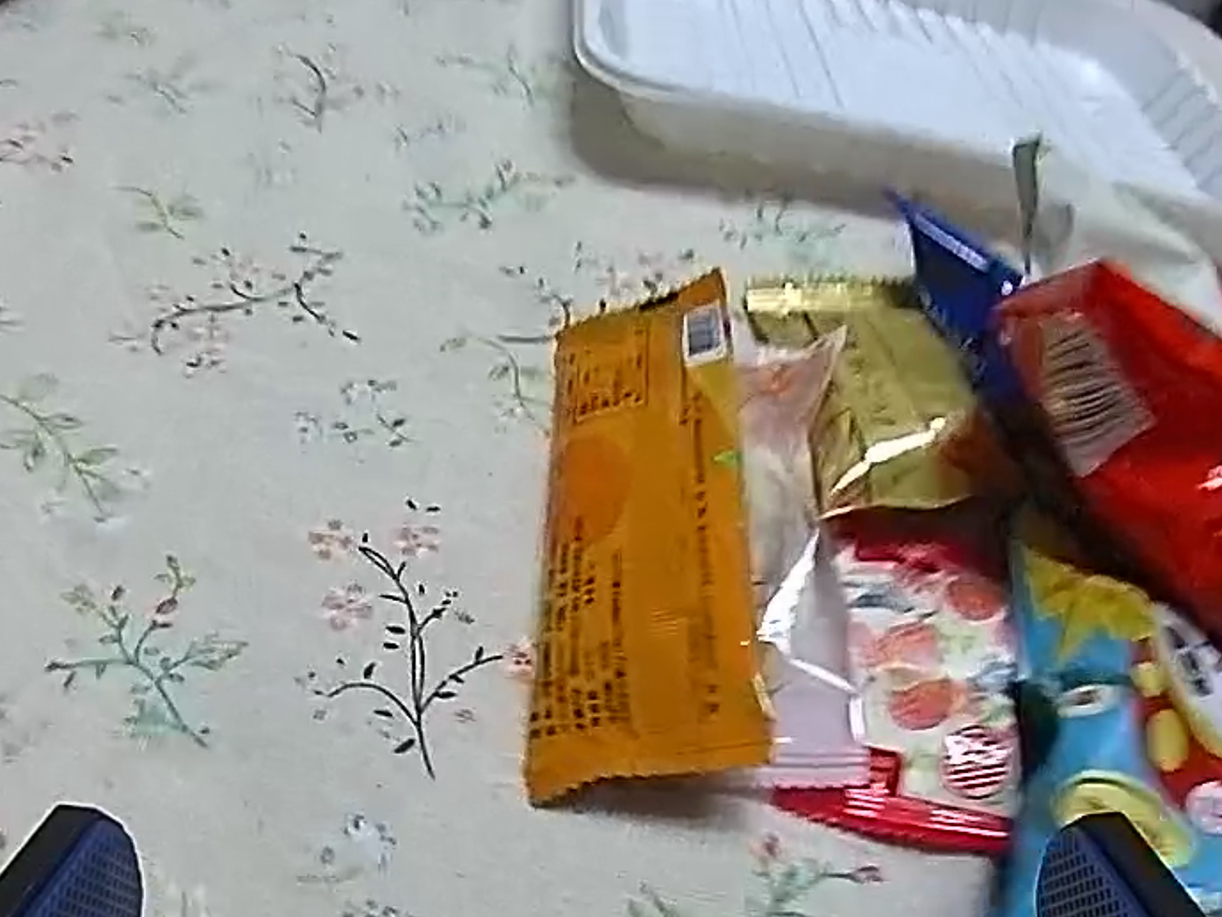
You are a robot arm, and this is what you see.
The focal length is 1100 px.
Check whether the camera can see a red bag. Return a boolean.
true
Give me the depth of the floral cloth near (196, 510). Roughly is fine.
205 millimetres
